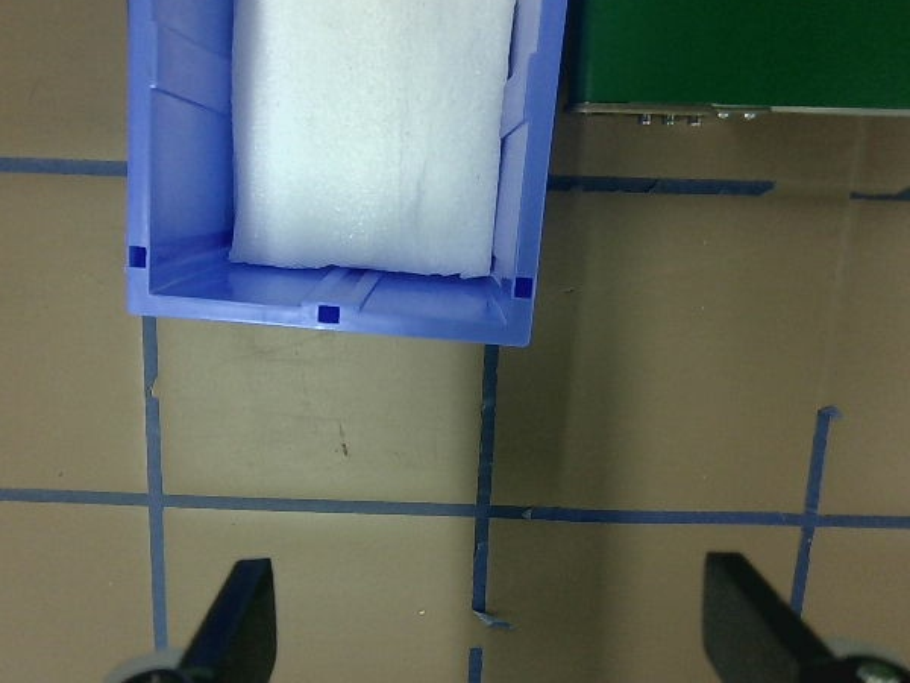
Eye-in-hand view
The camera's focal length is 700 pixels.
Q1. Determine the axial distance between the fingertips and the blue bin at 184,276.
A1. Approx. 23.3 cm.

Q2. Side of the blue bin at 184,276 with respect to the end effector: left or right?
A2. Left.

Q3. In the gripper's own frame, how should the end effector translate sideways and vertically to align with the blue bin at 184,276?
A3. 14.9 cm to the left, 5.6 cm up.

